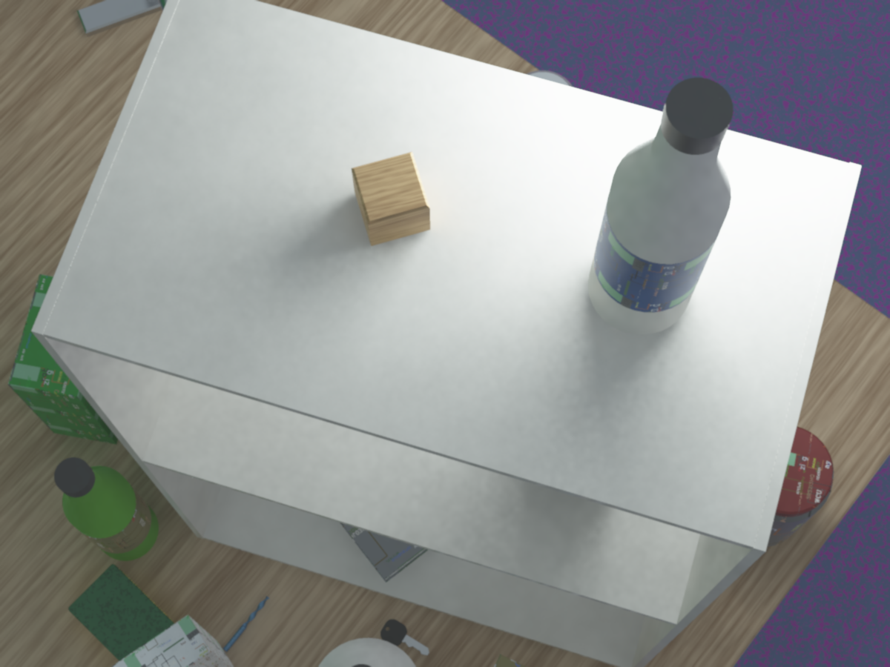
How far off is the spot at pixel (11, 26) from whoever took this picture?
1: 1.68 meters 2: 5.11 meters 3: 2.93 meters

1: 1.68 meters

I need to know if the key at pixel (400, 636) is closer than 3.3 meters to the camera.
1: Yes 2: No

1: Yes

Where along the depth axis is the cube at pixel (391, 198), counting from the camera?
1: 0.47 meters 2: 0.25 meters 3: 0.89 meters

3: 0.89 meters

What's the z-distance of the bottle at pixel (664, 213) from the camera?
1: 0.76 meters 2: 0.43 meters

1: 0.76 meters

